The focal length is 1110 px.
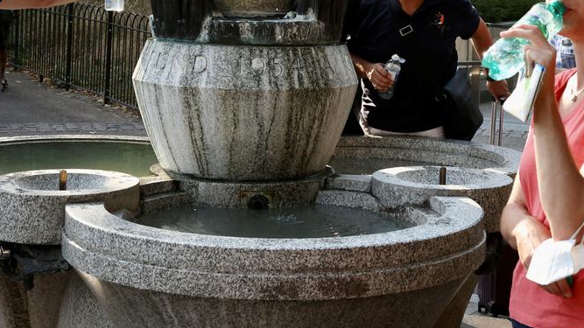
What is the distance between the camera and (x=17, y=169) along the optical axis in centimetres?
546

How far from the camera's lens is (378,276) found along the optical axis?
3593 mm

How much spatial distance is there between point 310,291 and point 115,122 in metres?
9.62

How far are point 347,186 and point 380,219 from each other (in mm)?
360

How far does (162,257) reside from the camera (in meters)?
3.57

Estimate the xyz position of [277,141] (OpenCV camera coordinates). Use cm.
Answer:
(-6, -10, 471)

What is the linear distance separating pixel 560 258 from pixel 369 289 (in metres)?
1.22

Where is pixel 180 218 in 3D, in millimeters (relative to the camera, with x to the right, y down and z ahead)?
(-465, 227, 4686)

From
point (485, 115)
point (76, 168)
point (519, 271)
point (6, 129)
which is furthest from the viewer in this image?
point (485, 115)

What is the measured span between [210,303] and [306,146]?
1348mm

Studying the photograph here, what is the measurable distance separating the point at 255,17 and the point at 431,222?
140 centimetres

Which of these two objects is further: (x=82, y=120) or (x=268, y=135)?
(x=82, y=120)

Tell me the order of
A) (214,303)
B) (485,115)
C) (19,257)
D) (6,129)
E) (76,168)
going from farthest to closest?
1. (485,115)
2. (6,129)
3. (76,168)
4. (19,257)
5. (214,303)

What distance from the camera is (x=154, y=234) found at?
12.0 feet

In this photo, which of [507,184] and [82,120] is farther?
[82,120]

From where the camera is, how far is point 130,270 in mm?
3651

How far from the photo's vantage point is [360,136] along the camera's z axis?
5861 millimetres

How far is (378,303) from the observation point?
12.3ft

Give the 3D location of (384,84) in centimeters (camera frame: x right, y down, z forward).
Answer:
(48, -41, 567)

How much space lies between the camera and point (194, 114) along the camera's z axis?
4.65 m

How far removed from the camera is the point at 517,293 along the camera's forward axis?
2.72 m

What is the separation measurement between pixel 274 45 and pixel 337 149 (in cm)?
128

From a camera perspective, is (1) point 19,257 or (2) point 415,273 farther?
(1) point 19,257
